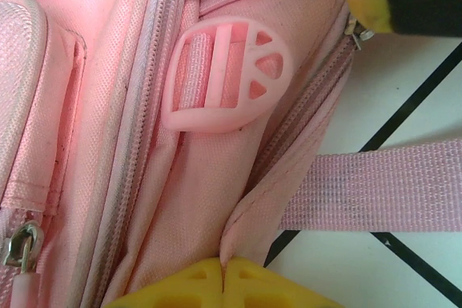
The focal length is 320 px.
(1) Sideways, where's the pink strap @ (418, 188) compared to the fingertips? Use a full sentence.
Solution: Centering the tool tip on the pink strap @ (418, 188) calls for a sideways translation of 0.058 meters to the right.
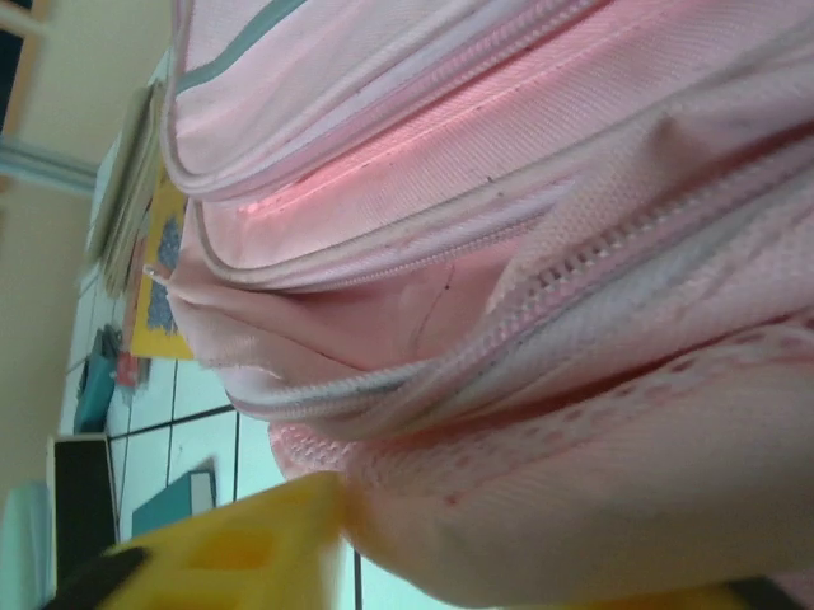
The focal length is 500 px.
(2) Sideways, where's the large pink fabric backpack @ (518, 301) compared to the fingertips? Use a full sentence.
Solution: Centering the tool tip on the large pink fabric backpack @ (518, 301) calls for a sideways translation of 0.015 meters to the right.
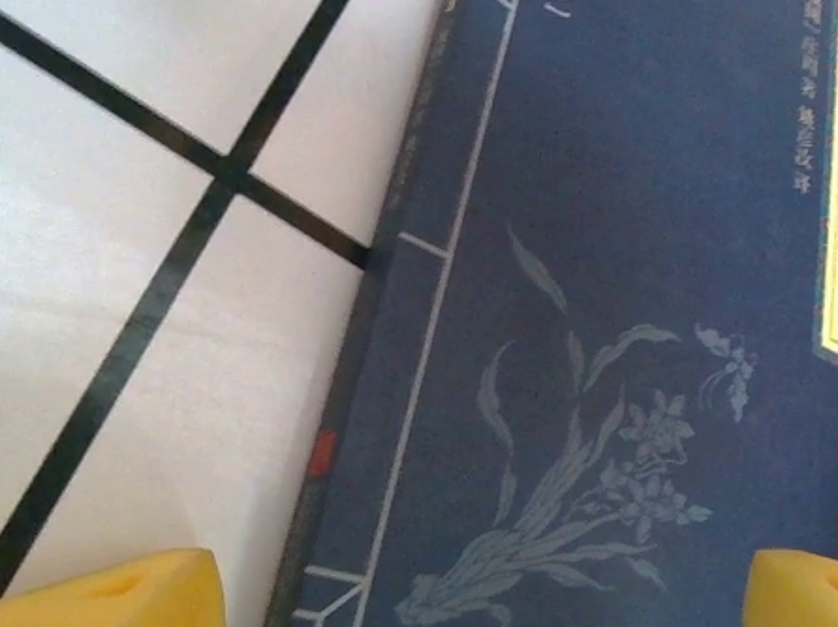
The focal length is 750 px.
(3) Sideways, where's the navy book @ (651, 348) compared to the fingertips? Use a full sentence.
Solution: Centering the tool tip on the navy book @ (651, 348) calls for a sideways translation of 0.028 meters to the right.
